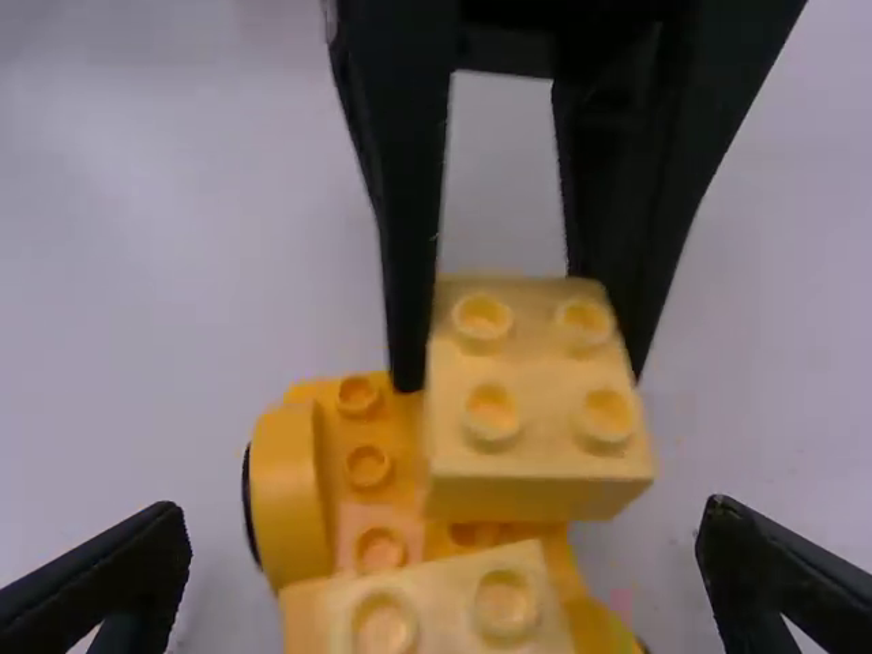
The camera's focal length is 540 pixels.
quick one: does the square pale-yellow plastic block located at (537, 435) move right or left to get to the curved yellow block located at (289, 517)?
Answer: Left
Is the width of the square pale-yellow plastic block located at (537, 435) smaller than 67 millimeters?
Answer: Yes
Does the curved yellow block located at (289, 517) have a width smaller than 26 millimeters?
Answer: Yes
